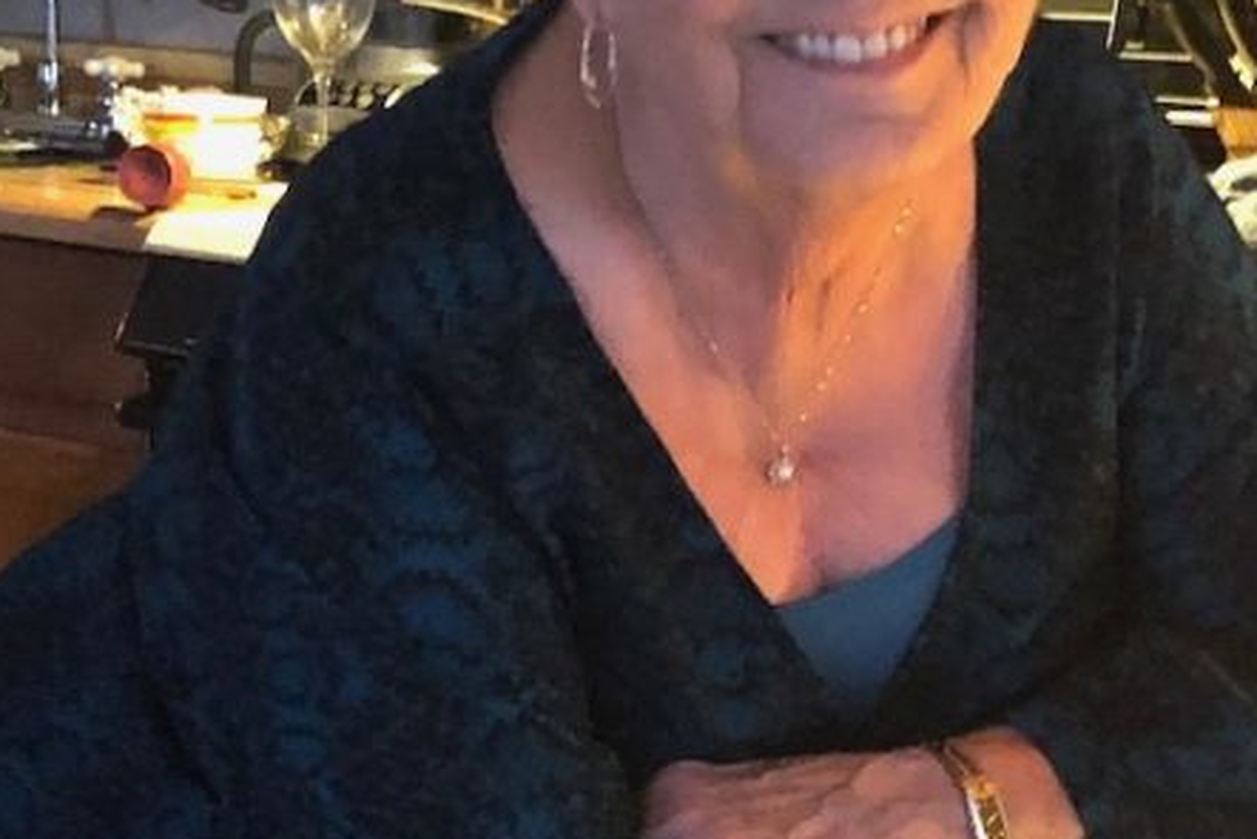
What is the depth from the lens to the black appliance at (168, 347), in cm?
238.5
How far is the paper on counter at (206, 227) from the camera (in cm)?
238.7
